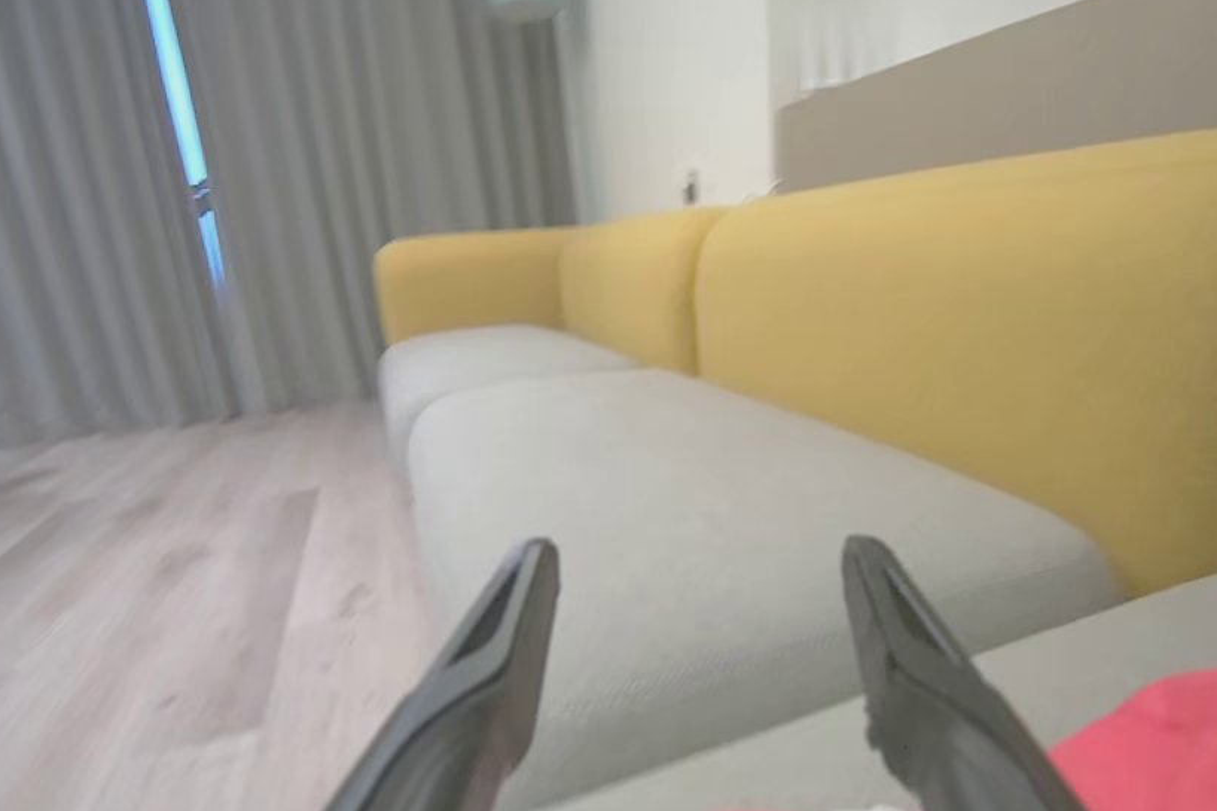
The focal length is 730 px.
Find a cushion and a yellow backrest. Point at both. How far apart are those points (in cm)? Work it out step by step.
Cushion: at (698, 494), depth ≈ 70.9 cm
Yellow backrest: at (1115, 323), depth ≈ 66.0 cm
Difference in the image plane ≈ 41.2 cm
Depth difference = 70.9 - 66.0 = 4.9 cm
Total distance = sqrt(difference in the image plane^2 + depth difference^2) = sqrt(41.2^2 + 4.9^2) = 41.5 cm
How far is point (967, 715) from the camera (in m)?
0.073
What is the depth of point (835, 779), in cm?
33.3
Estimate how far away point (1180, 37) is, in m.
0.848
